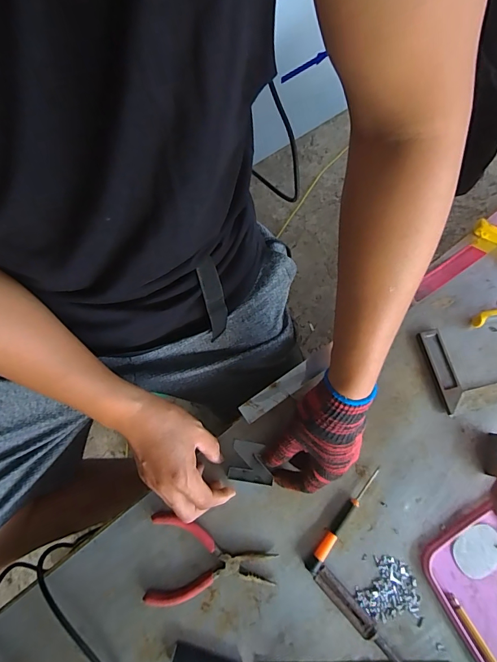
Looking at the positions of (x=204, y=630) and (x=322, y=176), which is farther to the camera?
(x=322, y=176)

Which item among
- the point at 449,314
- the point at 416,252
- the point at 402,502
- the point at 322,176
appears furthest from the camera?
the point at 322,176

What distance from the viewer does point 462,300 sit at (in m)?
0.55

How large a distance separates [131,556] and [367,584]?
0.28 meters

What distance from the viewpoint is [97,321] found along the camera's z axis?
1.339 ft

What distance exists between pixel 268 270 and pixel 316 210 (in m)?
1.05

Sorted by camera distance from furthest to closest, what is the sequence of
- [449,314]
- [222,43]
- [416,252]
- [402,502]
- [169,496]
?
[449,314], [402,502], [169,496], [416,252], [222,43]

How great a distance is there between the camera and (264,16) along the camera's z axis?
0.654 ft

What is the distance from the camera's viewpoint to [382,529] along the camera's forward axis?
460 mm

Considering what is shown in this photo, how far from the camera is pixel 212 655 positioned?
1.380ft

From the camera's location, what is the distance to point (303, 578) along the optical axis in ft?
1.46

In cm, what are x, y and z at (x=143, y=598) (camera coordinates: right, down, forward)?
(-11.8, 30.0, 42.5)

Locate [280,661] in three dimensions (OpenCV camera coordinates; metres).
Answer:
(0.035, 0.365, 0.421)

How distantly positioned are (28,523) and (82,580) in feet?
0.45

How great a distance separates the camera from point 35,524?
519 mm

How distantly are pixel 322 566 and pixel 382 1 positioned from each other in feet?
1.65

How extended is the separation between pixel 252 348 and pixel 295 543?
241 millimetres

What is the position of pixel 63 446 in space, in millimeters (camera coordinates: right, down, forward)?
(-250, 156, 510)

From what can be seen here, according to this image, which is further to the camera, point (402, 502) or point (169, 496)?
point (402, 502)

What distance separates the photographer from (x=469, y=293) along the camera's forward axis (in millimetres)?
546

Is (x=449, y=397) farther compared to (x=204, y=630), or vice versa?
(x=449, y=397)

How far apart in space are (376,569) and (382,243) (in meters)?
0.38

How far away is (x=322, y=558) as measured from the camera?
0.44 meters
